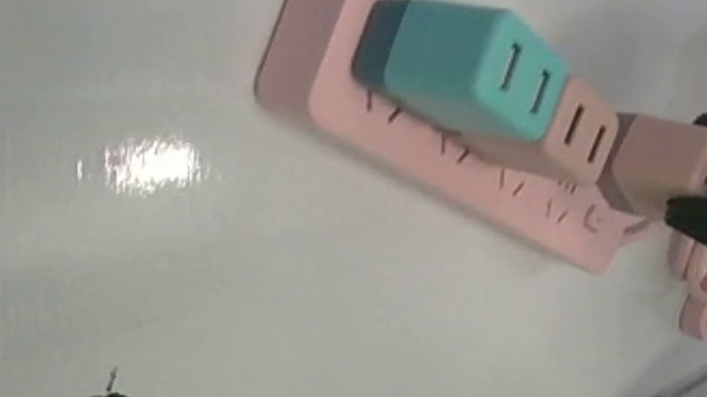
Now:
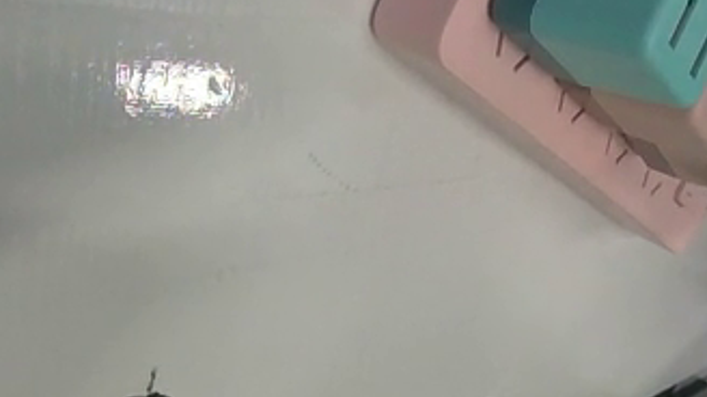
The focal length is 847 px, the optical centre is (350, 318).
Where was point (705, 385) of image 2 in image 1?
out of view
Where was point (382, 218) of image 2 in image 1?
[293, 264]
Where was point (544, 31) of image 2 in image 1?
[397, 86]
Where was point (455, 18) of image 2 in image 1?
[321, 82]
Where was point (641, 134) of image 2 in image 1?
[518, 168]
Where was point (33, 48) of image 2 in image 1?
out of view
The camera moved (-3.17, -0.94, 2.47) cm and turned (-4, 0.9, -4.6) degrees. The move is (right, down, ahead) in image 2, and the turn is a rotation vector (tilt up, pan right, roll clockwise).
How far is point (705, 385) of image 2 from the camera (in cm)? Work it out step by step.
In image 1: out of view, so can't triangulate
Depth by eye: about 60.4 cm
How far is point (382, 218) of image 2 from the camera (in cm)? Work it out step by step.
In image 1: (293, 264)
Lens distortion: small
Corrected for the turn = (293, 264) rotated by (4, -0.9, 4.6) degrees = (286, 199)
Disparity in x = 286 - 382 = -96 px
Pixels from centre = 286 - 350 = -64 px
Depth = (focal length * move right - pixels from centre * move ahead) / disparity = (847 * (-3.17) - (-64) * 2.47) / (-96) = (-2684.99 - (-158.08)) / (-96) = -2526.91 / (-96) = 26.3 cm
